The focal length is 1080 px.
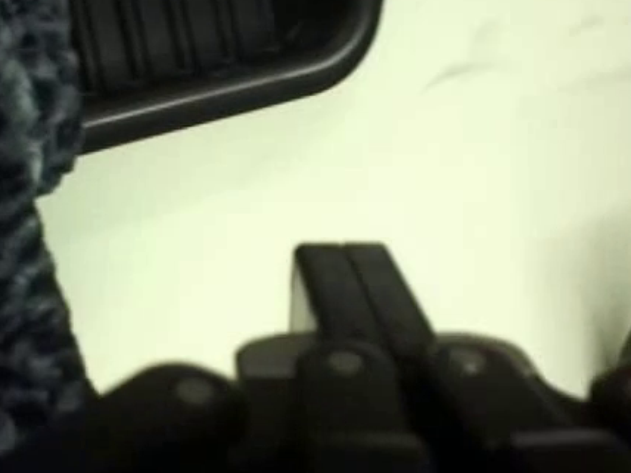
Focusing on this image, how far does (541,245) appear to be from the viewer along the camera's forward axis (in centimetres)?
45.4

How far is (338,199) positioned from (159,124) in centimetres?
9.3

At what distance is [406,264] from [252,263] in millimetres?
65

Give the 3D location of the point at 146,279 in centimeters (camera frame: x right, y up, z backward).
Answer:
(-5.8, -1.5, -36.7)

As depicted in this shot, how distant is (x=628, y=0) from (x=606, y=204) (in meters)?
0.084

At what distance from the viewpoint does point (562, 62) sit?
45.0cm

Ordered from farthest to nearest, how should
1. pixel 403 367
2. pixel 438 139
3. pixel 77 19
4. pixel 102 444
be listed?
1. pixel 438 139
2. pixel 77 19
3. pixel 403 367
4. pixel 102 444

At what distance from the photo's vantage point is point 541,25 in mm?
443

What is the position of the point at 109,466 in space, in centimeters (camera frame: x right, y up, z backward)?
(-2.0, -2.3, -10.5)

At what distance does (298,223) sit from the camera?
396 mm

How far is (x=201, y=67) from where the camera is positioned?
36.0 cm

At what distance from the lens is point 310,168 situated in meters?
0.396

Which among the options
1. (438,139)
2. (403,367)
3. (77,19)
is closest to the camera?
(403,367)

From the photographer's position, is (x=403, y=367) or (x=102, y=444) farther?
(x=403, y=367)

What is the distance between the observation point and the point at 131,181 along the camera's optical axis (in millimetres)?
360

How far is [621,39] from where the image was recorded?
46.5 centimetres

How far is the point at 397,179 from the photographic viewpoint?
0.416 m

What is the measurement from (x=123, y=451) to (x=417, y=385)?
0.038 meters

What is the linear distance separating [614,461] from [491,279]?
338 millimetres

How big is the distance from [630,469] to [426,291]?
32.1 cm

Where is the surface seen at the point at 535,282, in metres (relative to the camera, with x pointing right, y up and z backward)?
(0.086, -0.018, -0.454)

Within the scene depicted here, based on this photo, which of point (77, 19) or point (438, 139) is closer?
point (77, 19)

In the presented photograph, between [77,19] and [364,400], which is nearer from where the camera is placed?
[364,400]
